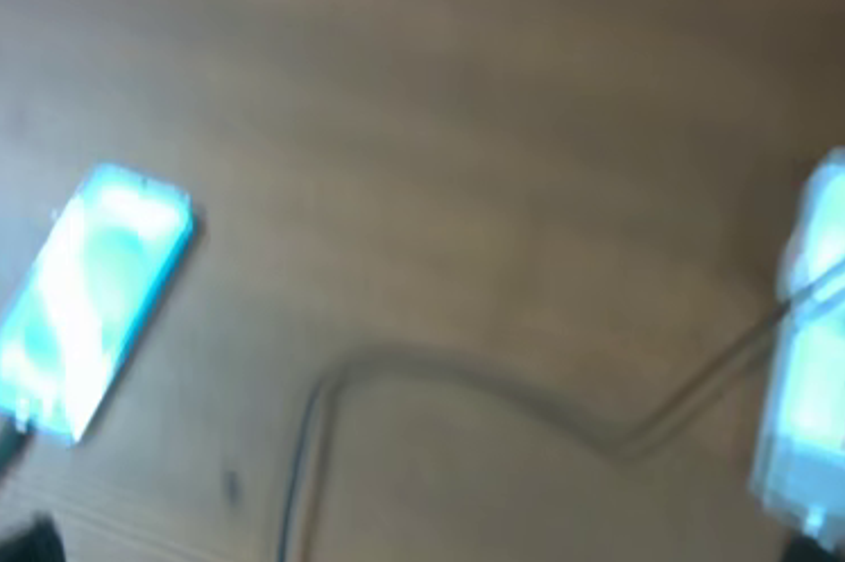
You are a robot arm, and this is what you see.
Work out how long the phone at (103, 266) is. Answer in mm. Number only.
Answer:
158
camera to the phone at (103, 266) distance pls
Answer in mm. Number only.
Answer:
425
